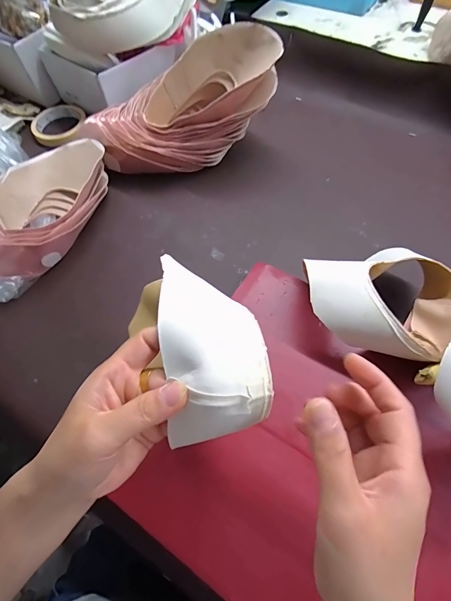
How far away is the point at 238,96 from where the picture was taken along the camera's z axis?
0.441m

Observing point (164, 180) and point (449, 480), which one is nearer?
point (449, 480)

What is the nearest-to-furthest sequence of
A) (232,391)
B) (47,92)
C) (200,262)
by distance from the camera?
(232,391) < (200,262) < (47,92)

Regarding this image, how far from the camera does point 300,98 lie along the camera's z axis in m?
0.601

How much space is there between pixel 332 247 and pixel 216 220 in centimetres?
16.8

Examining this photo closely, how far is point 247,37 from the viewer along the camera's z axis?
17.57 inches

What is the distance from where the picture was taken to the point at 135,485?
0.961ft

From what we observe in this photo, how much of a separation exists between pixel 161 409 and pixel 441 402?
0.223m

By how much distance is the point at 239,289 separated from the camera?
15.68 inches

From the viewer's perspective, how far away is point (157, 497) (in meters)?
0.295

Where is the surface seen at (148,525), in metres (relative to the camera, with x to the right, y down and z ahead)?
(-0.067, 0.195, 0.285)

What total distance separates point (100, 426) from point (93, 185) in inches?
14.78

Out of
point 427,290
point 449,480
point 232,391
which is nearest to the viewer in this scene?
point 232,391

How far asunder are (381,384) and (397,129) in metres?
0.521

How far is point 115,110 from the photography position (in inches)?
19.54

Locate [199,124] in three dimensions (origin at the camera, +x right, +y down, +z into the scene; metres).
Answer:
(-0.036, -0.242, 0.452)

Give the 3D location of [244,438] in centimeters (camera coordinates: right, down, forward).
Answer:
(1.8, 13.4, 31.8)

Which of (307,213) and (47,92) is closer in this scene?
(307,213)

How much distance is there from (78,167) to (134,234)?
16.5 cm

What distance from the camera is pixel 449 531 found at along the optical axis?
0.277m

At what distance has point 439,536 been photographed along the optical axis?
0.278 m

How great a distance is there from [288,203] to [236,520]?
0.400 m

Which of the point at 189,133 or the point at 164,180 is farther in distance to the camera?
the point at 164,180
